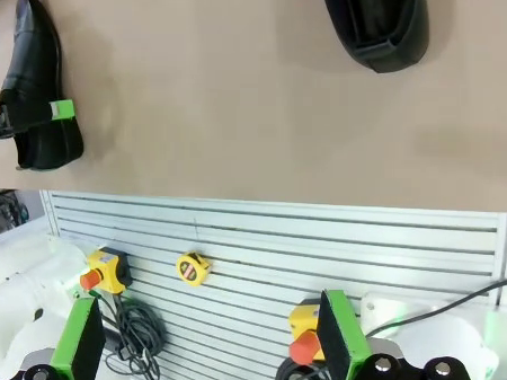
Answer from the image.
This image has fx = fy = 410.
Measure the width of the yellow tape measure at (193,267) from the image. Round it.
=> About 6 cm.
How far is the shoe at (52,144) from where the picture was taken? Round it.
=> It's 55 cm away.
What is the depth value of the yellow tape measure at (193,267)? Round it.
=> That's 72 cm.
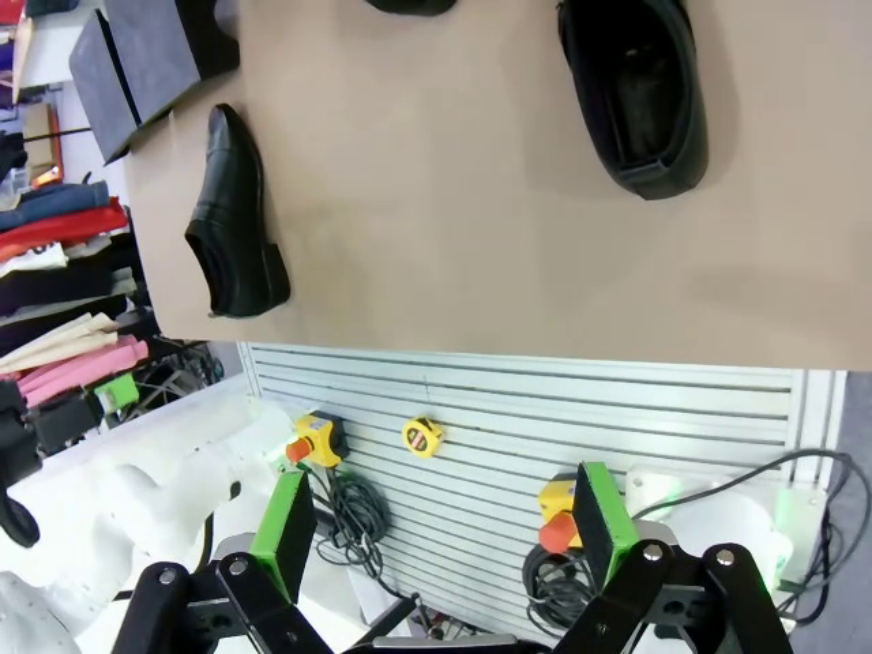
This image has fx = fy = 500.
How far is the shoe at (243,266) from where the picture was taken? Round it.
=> It's 54 cm away.
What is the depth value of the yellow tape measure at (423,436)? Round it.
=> That's 72 cm.
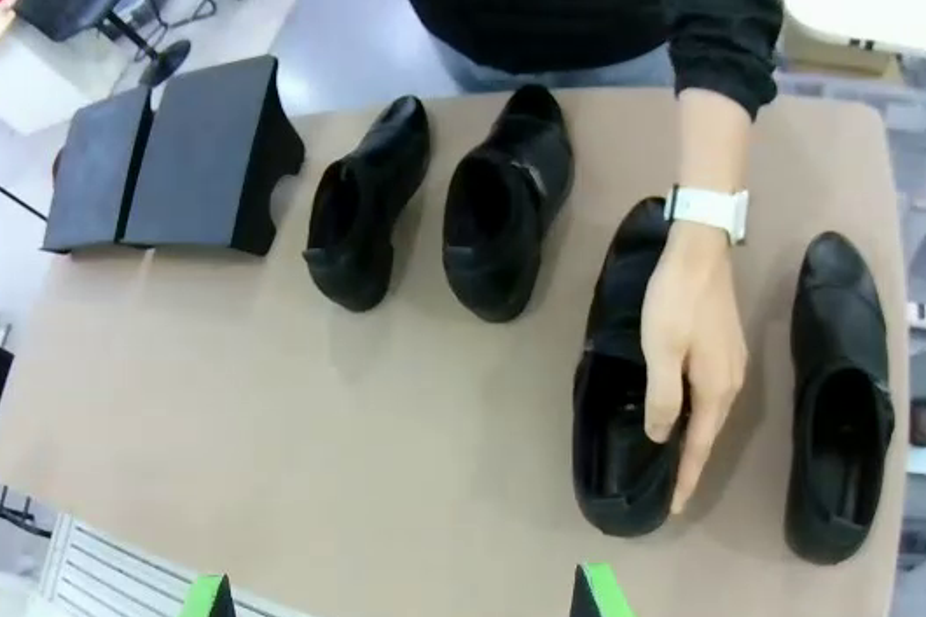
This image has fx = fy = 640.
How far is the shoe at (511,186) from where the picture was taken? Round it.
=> It's 50 cm away.
